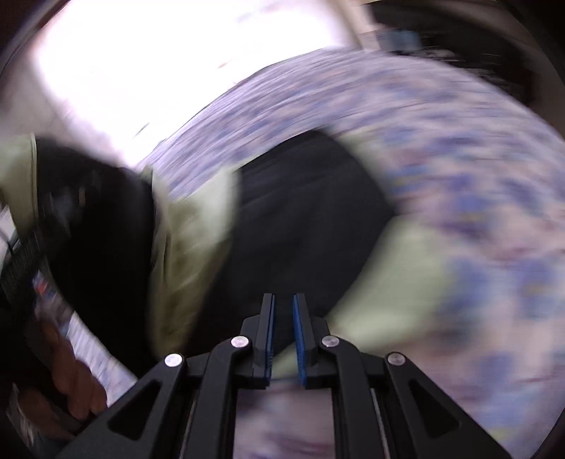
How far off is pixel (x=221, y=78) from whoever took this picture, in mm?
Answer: Around 996 millimetres
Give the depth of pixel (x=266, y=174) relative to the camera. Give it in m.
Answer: Around 0.285 metres
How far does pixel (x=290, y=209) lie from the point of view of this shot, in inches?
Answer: Around 8.8 inches
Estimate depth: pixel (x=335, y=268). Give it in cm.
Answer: Around 17.2 centimetres
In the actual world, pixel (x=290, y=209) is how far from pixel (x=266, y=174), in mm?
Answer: Around 90 millimetres
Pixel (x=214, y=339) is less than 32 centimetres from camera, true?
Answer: Yes
